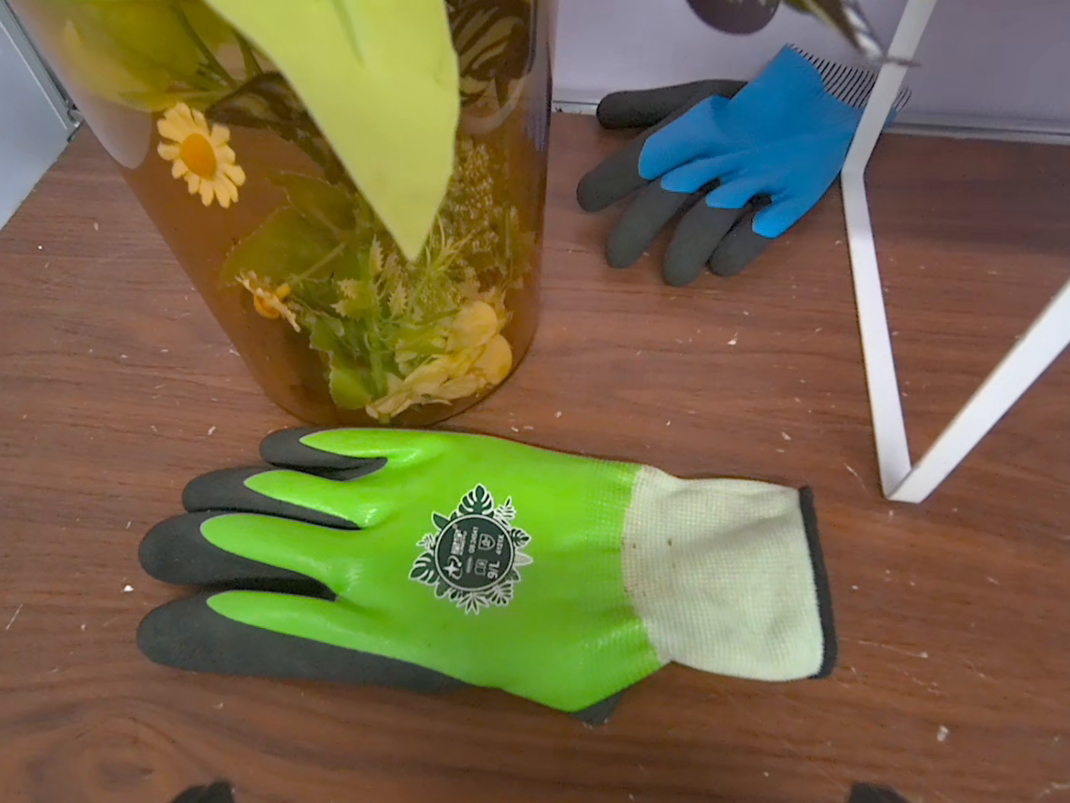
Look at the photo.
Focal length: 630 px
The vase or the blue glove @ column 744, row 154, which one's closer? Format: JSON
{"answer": "vase"}
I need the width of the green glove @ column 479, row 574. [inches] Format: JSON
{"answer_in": 3}
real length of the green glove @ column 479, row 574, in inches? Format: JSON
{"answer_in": 9}
